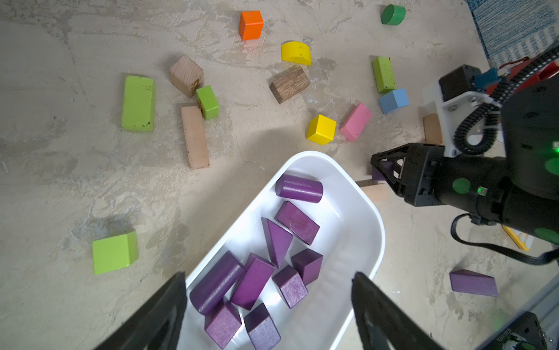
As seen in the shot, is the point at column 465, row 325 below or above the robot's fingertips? The point at column 465, row 325 appears below the robot's fingertips in the shot.
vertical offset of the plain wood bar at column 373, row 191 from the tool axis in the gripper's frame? Go 79 mm down.
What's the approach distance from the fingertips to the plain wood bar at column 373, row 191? Still 197 mm.
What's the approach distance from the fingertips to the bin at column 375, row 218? Still 131 mm.
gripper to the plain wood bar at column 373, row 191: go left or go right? Confirmed: right.
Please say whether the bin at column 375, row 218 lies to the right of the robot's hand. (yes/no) Yes
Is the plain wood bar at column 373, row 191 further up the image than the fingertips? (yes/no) Yes.
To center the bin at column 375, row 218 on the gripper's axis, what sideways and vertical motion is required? Move the gripper 133 mm right and 74 mm down.
